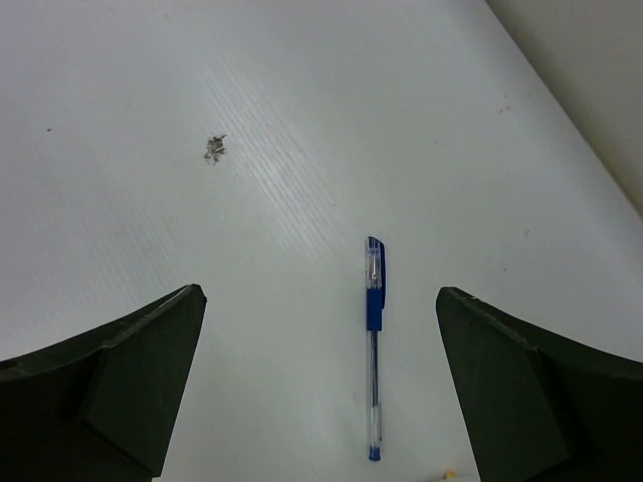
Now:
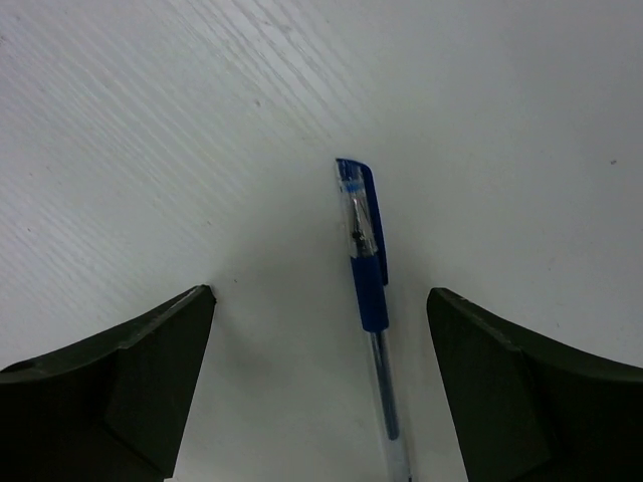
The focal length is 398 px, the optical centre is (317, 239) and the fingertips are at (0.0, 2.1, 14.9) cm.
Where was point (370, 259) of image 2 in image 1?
[377, 290]
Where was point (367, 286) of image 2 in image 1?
[373, 305]
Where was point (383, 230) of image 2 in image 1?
[385, 275]
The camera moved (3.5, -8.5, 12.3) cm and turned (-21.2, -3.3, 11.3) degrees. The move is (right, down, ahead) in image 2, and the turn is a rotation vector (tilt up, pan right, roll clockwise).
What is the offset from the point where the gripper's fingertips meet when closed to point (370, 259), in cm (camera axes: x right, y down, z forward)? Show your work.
Match in image 1: (377, 290)
Lens distortion: small
Without the rotation = (377, 290) rotated by (21.2, 3.3, -11.3) degrees = (397, 125)
Parallax in y = 125 − 259 = -134 px
Pixels from centre = 125 − 239 = -114 px
Depth = (focal length × move down − pixels from centre × move ahead) / parallax = (398 × (-8.5) − (-114) × 12.3) / (-134) = (-3383 − (-1402.2)) / (-134) = -1980.8 / (-134) = 14.8 cm
Right of the camera = (x − centre x) × depth / focal length = (370 − 317) × 14.8 / 398 = 2.0 cm
Down from the camera = (y − centre y) × depth / focal length = (259 − 239) × 14.8 / 398 = 0.7 cm
From the fingertips = (right, down, depth) − fingertips = (2.0, 0.7, 14.8) − (0.0, 2.1, 14.9) = (2.0, -1.4, -0.1) cm
Between the fingers? maybe
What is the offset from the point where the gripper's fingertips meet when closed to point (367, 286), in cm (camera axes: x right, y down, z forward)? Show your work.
Match in image 1: (373, 305)
Lens distortion: small
Without the rotation = (373, 305) rotated by (21.2, 3.3, -11.3) degrees = (395, 142)
Parallax in y = 142 − 286 = -144 px
Pixels from centre = 142 − 239 = -97 px
Depth = (focal length × move down − pixels from centre × move ahead) / parallax = (398 × (-8.5) − (-97) × 12.3) / (-144) = (-3383 − (-1193.1)) / (-144) = -2189.9 / (-144) = 15.2 cm
Right of the camera = (x − centre x) × depth / focal length = (367 − 317) × 15.2 / 398 = 1.9 cm
Down from the camera = (y − centre y) × depth / focal length = (286 − 239) × 15.2 / 398 = 1.8 cm
From the fingertips = (right, down, depth) − fingertips = (1.9, 1.8, 15.2) − (0.0, 2.1, 14.9) = (1.9, -0.3, 0.3) cm
Between the fingers? yes
